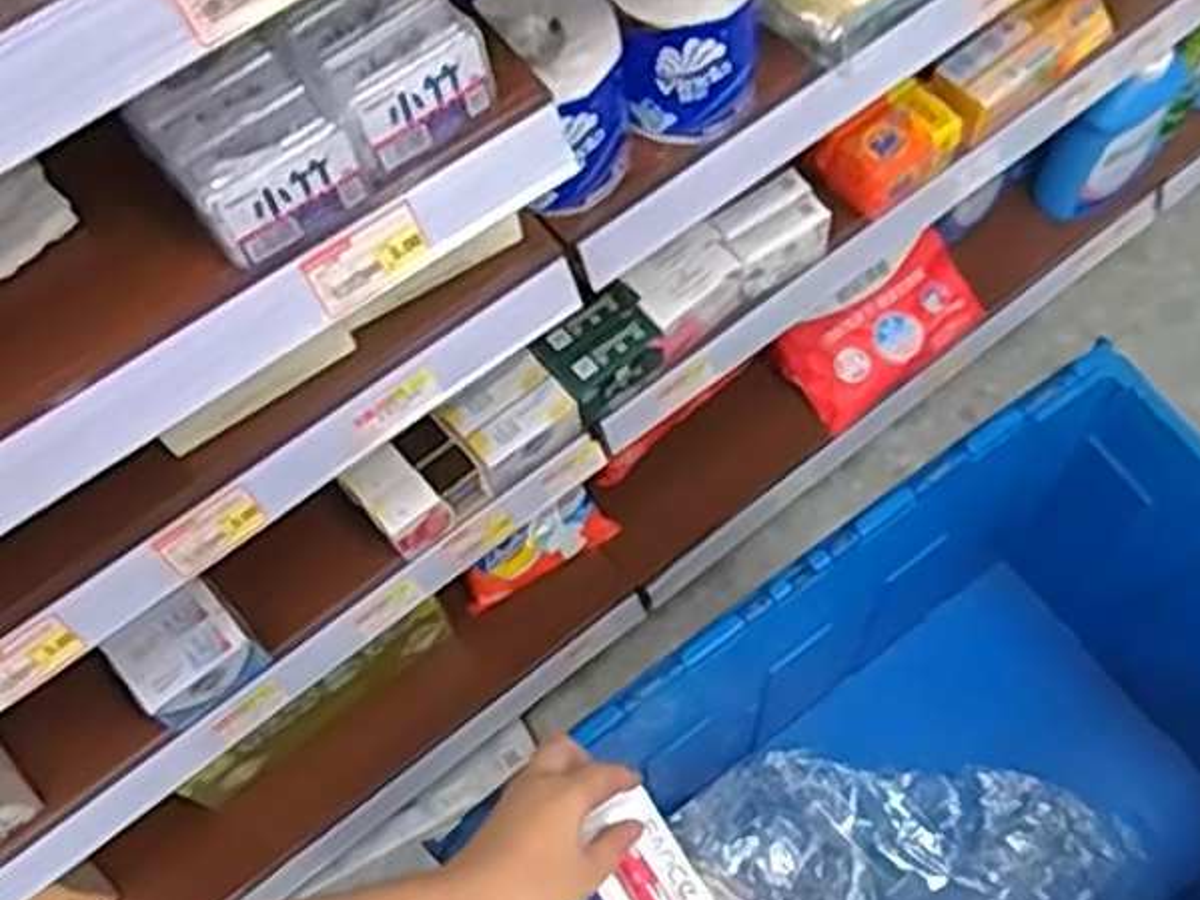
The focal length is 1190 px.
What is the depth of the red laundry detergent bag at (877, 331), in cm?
146.2
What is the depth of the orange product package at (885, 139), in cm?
114.0
